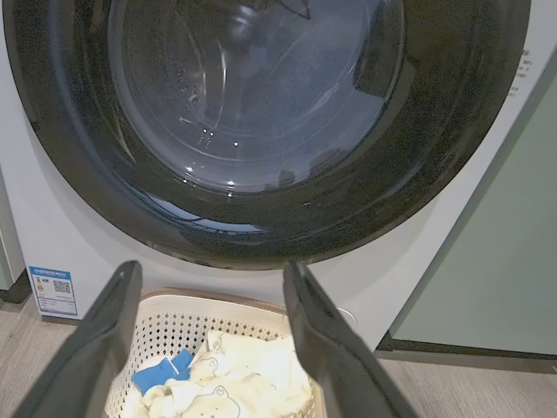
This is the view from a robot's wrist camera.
### Which is farther out, the surface at (61,34) or the surface at (284,414)?
the surface at (284,414)

### How far back from the lens is the surface at (446,191) in metres? Round it.
0.49 metres

### How far away from the viewer does the surface at (273,380) sit in metres? Round it.
0.47 metres

### Roughly how far is the surface at (284,414) from the surface at (61,34) in the actual scene in metres? Round it.
0.48 metres

### what depth is the surface at (536,144) at
Answer in metres. Round it.
0.46 metres

